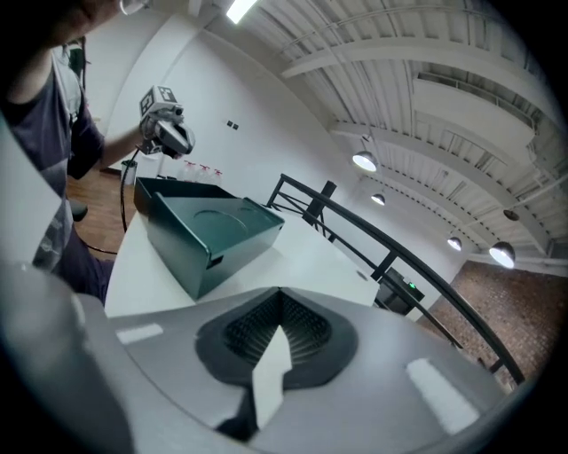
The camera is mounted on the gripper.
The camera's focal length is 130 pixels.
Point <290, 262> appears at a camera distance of 338 millimeters.
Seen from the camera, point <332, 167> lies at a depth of 3360 millimeters.
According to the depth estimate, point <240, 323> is 61 millimeters from the camera.
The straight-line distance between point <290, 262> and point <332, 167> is 3689 millimeters.
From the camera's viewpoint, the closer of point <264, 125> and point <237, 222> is point <237, 222>.
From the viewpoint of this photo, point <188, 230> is 124 millimeters away.
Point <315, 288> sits 286 millimeters from the camera.
